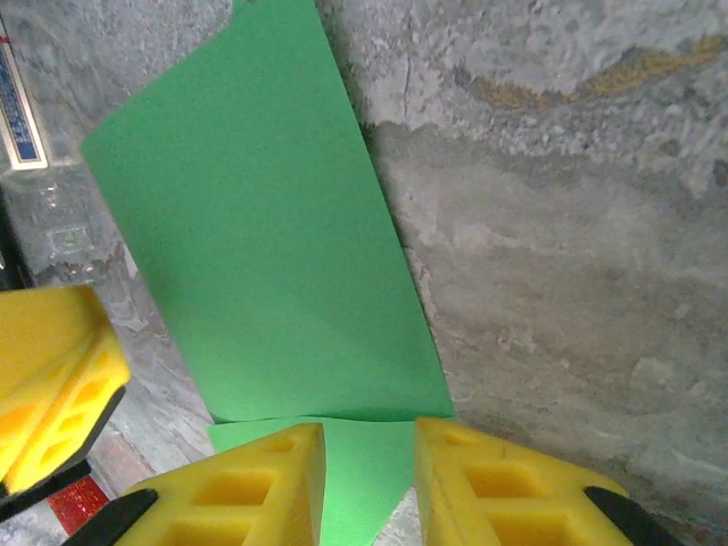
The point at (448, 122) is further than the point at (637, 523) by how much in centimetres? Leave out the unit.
2.6

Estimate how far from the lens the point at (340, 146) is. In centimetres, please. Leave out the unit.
9.8

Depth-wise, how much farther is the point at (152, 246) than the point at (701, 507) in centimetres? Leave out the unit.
8.9

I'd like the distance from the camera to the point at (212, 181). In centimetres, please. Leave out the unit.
12.6

